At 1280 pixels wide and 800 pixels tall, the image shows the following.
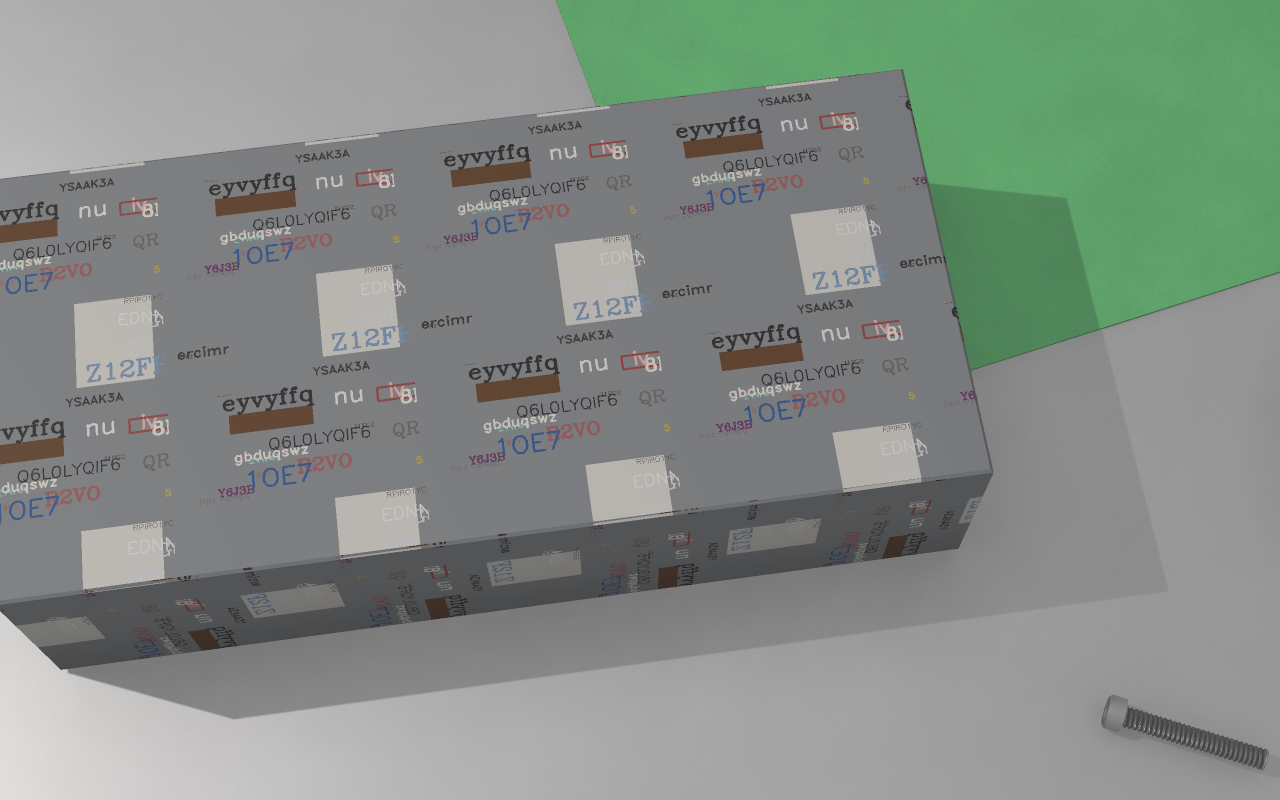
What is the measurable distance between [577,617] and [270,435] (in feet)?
0.34

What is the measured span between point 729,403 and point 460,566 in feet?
0.26

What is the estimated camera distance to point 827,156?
528 millimetres

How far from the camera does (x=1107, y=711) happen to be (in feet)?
1.72

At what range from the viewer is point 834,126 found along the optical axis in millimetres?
531

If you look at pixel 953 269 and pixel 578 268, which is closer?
pixel 578 268

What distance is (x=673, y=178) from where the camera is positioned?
52.5 cm

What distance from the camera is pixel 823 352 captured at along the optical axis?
50.5 centimetres

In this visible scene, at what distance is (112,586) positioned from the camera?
0.48 meters

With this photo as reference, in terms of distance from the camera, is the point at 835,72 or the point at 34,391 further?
the point at 835,72

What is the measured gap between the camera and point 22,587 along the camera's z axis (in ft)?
1.58

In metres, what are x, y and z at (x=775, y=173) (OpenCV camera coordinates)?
(0.036, -0.061, 0.526)

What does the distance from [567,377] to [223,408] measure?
0.288ft

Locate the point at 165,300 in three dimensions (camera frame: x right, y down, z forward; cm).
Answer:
(-12.3, -2.6, 51.1)

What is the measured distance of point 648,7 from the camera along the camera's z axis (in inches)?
24.38

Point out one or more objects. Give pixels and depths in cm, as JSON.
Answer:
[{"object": "box", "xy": [476, 369], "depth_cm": 50.4}]

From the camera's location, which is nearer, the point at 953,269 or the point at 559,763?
the point at 559,763

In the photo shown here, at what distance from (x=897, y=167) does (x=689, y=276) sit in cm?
6.5
